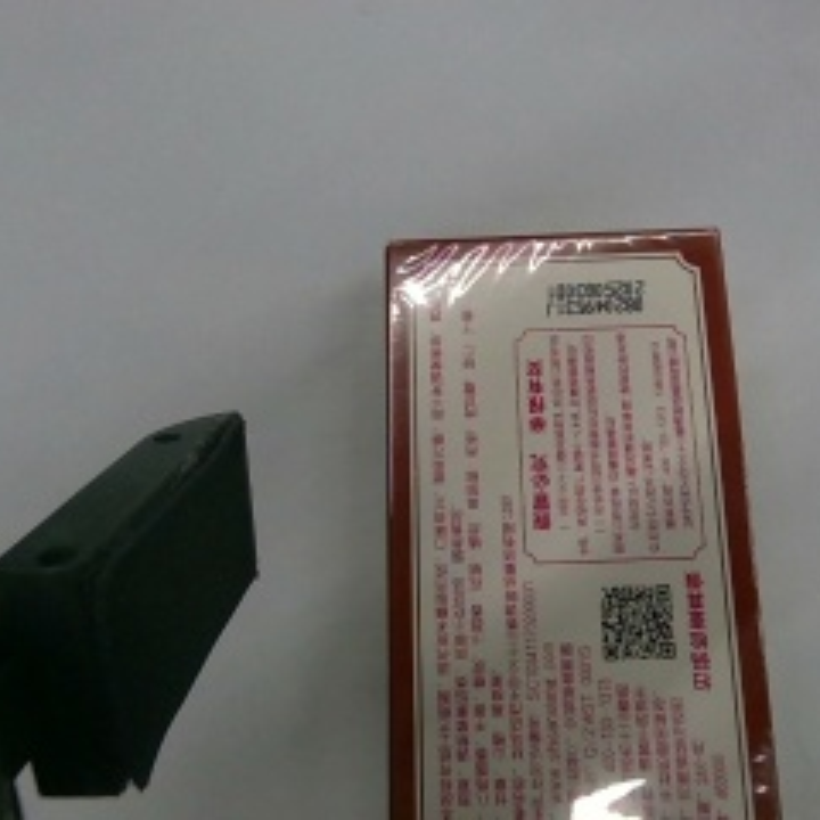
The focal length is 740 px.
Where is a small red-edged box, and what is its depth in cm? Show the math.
Location: (582, 712)
Edge pixels: (392, 527), (747, 524)
Size in pixels = √((747 − 392)² + (527 − 524)²) = 355 px
True size ≈ 5.7 cm
Depth = focal length × true size / size in pixels = 740 × 5.7 / 355 = 11.9 cm
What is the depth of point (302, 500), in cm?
14.8
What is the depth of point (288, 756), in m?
0.138
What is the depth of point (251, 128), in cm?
16.6
